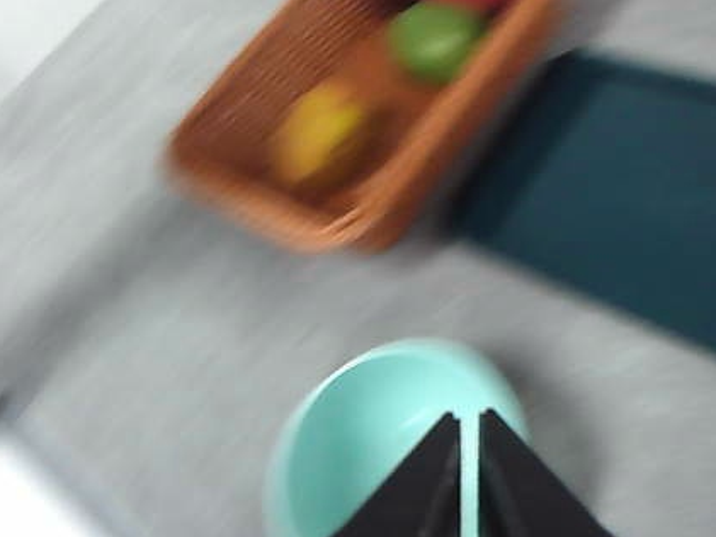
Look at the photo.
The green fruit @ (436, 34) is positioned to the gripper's left.
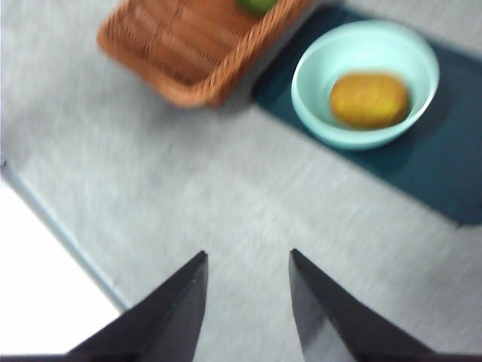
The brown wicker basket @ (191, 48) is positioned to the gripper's left.
